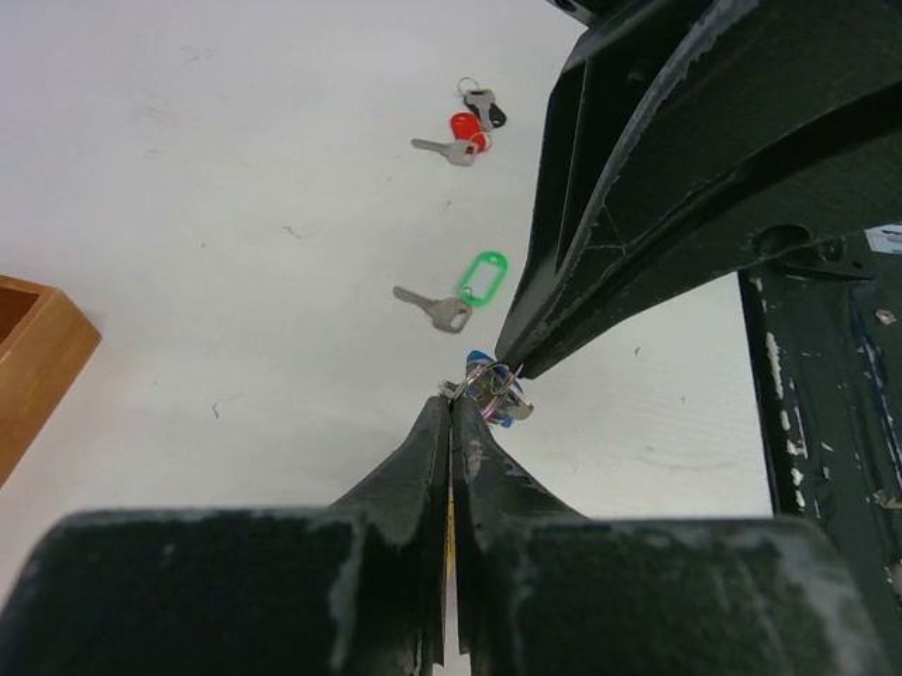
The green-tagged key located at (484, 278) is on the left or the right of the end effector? Right
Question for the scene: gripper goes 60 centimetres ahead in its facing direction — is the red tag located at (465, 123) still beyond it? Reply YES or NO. NO
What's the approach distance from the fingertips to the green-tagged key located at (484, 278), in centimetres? About 17.7 centimetres
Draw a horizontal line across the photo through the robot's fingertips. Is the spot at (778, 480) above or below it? Below
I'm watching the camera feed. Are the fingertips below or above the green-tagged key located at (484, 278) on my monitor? Below
